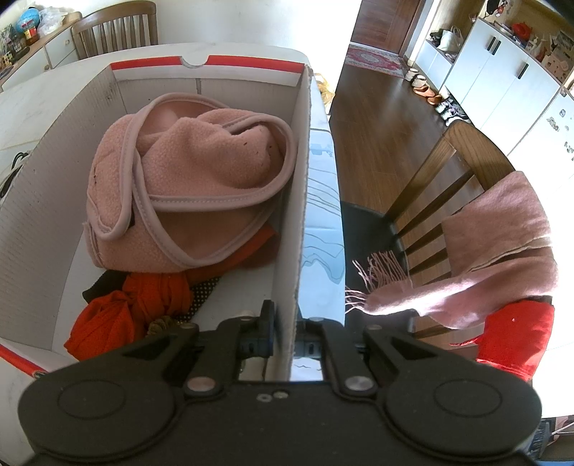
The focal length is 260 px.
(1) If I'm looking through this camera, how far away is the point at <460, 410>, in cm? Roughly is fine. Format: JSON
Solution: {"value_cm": 4}
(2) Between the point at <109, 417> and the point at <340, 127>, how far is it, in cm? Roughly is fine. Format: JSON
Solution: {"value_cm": 166}
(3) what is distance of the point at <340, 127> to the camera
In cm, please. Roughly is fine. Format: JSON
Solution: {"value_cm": 146}
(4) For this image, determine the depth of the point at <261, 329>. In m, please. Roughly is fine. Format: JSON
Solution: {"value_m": 0.10}
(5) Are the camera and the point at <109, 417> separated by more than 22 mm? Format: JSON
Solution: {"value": true}
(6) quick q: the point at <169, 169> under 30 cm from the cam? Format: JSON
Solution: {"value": true}
